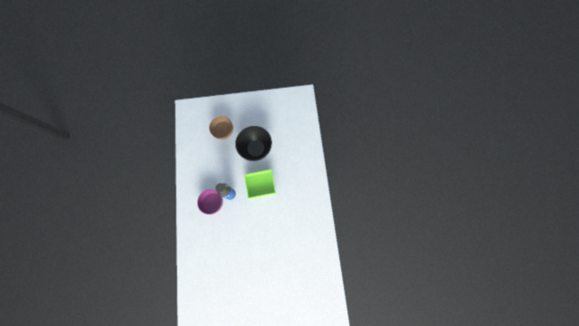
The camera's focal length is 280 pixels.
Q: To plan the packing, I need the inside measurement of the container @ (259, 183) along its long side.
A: 0.10m.
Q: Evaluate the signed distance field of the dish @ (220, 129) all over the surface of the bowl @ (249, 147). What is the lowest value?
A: 0.04m.
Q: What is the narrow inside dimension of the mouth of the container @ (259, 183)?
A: 0.08m.
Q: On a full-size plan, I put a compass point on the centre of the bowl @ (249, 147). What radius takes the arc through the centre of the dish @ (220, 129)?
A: 0.15m.
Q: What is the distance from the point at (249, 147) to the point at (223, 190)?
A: 0.24m.
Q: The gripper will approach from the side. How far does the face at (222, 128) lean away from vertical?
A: 89°.
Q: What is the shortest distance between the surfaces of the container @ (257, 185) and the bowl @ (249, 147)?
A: 0.04m.
